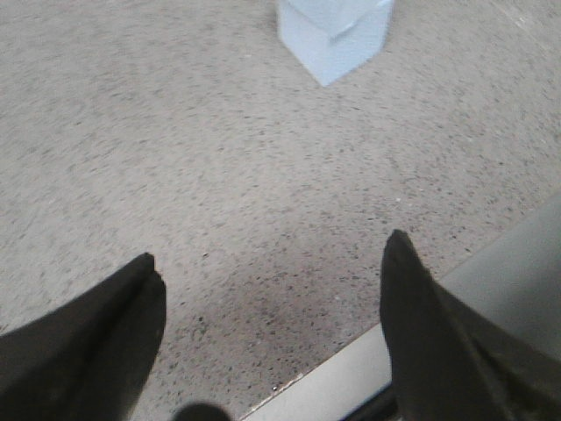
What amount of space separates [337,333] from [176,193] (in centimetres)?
14.7

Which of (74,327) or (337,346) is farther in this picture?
(337,346)

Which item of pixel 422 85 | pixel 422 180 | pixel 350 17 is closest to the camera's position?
pixel 350 17

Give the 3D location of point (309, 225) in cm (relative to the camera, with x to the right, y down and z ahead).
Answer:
(2.0, 2.4, 30.1)

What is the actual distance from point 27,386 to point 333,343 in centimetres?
23.0

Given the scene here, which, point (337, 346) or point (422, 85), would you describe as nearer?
point (337, 346)

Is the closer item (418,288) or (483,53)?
(418,288)

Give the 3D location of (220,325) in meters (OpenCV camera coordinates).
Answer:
(-0.039, 0.086, 0.276)

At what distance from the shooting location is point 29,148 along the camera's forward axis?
0.328 meters

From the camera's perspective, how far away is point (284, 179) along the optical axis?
0.314m

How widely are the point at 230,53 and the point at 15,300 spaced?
9.42 inches

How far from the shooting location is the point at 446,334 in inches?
3.24

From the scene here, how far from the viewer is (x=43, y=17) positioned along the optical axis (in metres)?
0.376

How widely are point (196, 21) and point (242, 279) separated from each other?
0.226 m

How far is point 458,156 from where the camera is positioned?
0.318 metres

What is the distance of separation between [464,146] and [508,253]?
3.22 inches

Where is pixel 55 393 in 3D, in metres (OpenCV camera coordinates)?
(-0.035, 0.032, 0.068)

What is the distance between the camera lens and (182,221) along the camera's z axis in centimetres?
30.4

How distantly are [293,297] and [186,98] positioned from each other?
0.578ft

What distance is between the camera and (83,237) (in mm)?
301

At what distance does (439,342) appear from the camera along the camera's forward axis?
8.5cm

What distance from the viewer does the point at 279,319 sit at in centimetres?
27.7

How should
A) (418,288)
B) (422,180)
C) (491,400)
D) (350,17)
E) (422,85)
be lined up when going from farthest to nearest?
(422,85), (422,180), (350,17), (418,288), (491,400)
